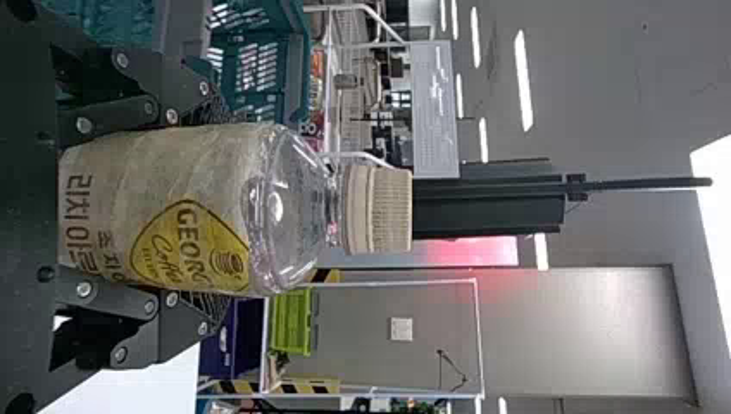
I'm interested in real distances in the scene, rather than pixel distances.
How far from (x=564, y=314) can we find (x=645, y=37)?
1812 mm

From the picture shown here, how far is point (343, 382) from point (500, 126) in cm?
467.6

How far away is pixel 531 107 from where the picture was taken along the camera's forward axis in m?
4.339

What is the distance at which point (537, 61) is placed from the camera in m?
4.183

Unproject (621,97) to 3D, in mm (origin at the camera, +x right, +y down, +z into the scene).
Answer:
(1761, -759, 2609)

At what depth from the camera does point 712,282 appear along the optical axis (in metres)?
1.836

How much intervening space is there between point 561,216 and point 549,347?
909mm

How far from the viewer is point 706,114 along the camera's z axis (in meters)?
1.874

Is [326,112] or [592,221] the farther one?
[592,221]

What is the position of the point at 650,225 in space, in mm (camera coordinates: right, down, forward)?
(1723, 121, 2285)

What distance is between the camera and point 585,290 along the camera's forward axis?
2122mm

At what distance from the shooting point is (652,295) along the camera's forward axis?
2.081 meters

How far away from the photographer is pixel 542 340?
2086 mm

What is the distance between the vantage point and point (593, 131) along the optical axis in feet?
9.796

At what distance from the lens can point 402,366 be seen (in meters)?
2.130

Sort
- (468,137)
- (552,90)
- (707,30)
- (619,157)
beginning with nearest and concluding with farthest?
(707,30) → (619,157) → (552,90) → (468,137)

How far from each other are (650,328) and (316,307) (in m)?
1.872

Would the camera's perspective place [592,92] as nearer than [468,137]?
Yes

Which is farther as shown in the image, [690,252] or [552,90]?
[552,90]

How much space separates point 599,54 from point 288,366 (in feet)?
10.491

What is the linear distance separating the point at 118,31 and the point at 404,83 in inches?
385.08

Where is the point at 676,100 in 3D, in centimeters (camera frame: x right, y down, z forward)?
(171.1, -58.5, 207.7)

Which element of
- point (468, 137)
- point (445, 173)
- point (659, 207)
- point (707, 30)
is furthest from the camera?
point (468, 137)
